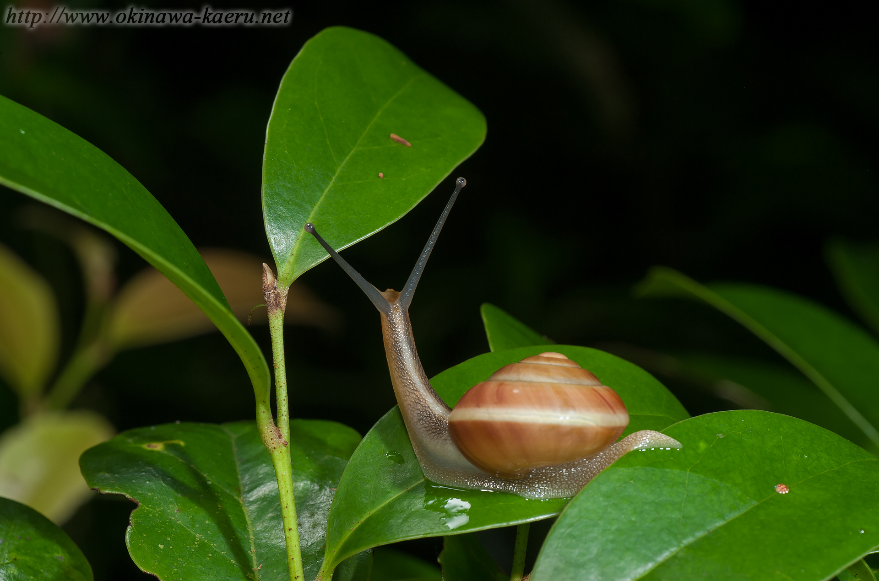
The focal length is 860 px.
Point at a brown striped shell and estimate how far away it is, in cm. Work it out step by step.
Location: (536, 416)
Edges: (450, 432), (621, 402)
Size in pixels = √((621 − 450)² + (432 − 402)²) = 174 px
True size ≈ 2.4 cm
Depth = focal length × true size ÷ size in pixels = 860 × 2.4 ÷ 174 = 11.9 cm
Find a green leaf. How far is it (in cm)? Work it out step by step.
Location: (436, 509)
Edges: (328, 524), (649, 374)
Size in pixels = √((649 − 328)² + (524 − 374)²) = 354 px
True size ≈ 4.7 cm
Depth = focal length × true size ÷ size in pixels = 860 × 4.7 ÷ 354 = 11.4 cm
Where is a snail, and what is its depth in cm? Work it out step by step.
Location: (503, 410)
Edges: (305, 230), (600, 470)
Size in pixels = √((600 − 305)² + (470 − 230)²) = 380 px
True size ≈ 5.4 cm
Depth = focal length × true size ÷ size in pixels = 860 × 5.4 ÷ 380 = 12.2 cm
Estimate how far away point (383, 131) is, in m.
0.139
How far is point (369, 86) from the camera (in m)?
0.147
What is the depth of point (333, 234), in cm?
12.2
